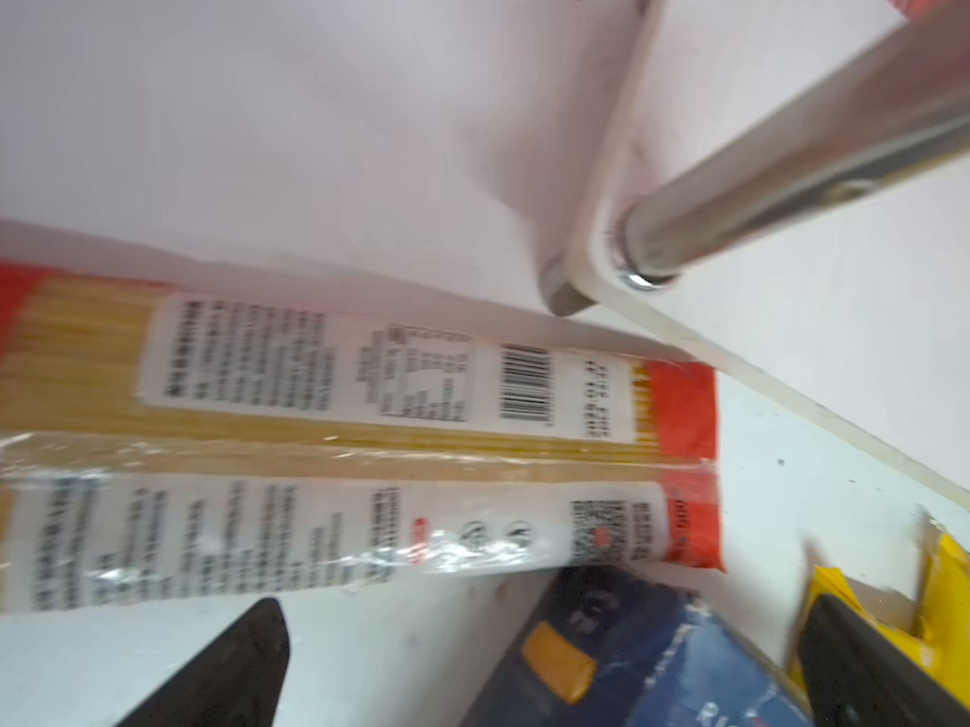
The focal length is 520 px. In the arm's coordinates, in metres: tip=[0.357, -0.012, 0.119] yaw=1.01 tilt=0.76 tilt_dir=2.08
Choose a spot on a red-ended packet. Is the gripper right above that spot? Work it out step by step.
Red-ended packet: at (357, 435)
Spot straight below the gripper: (428, 549)
Error right in the picture: about -0.023 m
Error up in the picture: about 0.034 m
Picture right, in the arm's axes = (cos(yaw), sin(yaw)) = (cos(1.01), sin(1.01)) = (0.532, 0.847)
Picture up, in the arm's axes = (-sin(yaw), cos(yaw)) = (-0.847, 0.532)
Move = error right * picture right + error up * picture up = -0.023 * (0.532, 0.847) + 0.034 * (-0.847, 0.532) = (-0.041, -0.001) m
Goal = tip + move = (0.357, -0.012) + (-0.041, -0.001) = (0.316, -0.013) m
Distance to move = sqrt((-0.041)^2 + (-0.001)^2) = 0.041 m
Lined up (within 0.02 m)? 0.041 >= 0.02, so no
